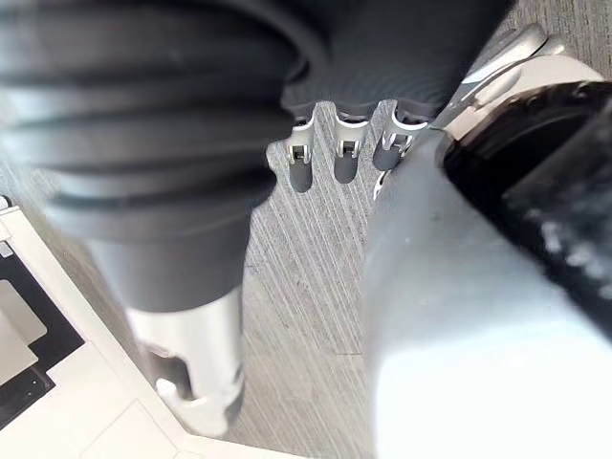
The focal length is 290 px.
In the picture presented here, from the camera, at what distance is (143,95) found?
4.0 cm

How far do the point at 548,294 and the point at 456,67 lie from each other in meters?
0.061

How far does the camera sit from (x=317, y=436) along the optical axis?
108.9cm

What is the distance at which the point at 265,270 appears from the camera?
0.815m

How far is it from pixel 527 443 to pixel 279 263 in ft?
2.388

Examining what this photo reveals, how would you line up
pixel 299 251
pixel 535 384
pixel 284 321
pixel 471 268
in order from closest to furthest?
pixel 535 384
pixel 471 268
pixel 299 251
pixel 284 321

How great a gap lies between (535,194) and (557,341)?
0.039 metres

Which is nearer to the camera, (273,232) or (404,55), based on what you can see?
(404,55)

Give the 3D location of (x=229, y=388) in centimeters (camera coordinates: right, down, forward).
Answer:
(-1.6, 3.5, 6.8)

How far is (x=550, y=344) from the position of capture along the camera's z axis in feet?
0.209

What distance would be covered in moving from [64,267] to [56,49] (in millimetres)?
1634

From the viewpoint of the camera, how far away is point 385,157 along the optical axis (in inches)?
7.01

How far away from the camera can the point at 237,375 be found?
7.0 cm

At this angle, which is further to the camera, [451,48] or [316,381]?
[316,381]

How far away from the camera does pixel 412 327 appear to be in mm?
87

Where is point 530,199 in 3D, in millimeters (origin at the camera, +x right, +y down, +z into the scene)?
(64, -11, 79)

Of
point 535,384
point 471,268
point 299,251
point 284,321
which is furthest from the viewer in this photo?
point 284,321

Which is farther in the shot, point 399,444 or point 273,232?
point 273,232

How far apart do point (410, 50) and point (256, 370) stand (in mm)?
1130

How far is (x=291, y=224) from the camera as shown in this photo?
71.1cm

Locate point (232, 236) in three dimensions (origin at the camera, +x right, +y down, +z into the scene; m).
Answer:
(-0.012, -0.001, 0.054)

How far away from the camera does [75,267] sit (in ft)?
4.134

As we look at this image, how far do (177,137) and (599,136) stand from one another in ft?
0.315
